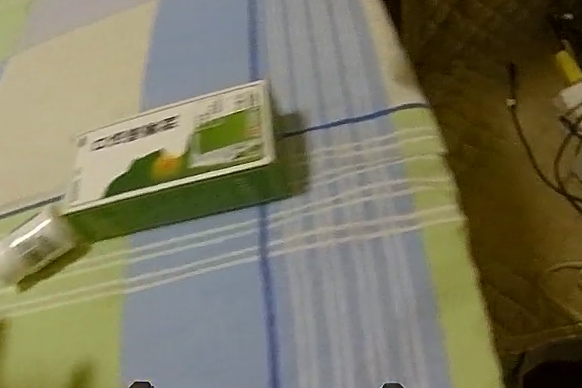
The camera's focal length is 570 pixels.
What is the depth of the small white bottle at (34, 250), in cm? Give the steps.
Physical size: about 2.7 cm
Opposite edges: (18, 227), (46, 268)
Apparent size = sqrt((46 - 18)^2 + (268 - 227)^2) = 50 px
Depth = focal length * physical size / apparent size = 570 * 2.7 / 50 = 30.8 cm
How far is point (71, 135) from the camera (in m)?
0.356
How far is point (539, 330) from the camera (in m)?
0.520
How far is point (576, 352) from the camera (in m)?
0.540
